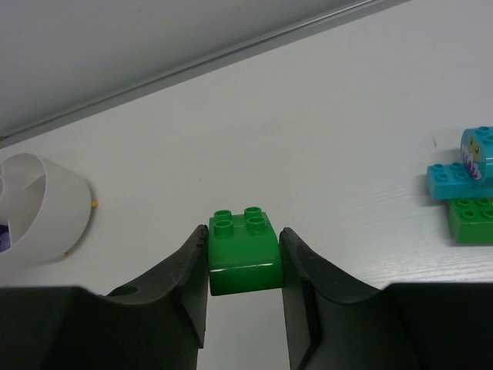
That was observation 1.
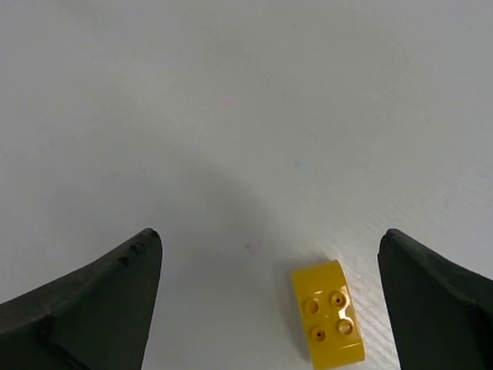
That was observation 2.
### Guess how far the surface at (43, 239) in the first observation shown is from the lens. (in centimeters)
Maybe 40.0 centimeters.

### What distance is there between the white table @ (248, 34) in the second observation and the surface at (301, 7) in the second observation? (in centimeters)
Roughly 4.8 centimeters in a straight line.

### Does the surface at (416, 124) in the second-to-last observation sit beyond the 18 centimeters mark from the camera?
Yep.

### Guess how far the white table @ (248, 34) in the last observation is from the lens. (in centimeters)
I'd say 33.6 centimeters.

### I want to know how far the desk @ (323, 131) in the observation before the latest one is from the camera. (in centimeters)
Somewhere near 38.2 centimeters.

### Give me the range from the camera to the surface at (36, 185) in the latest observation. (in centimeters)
Roughly 32.6 centimeters.

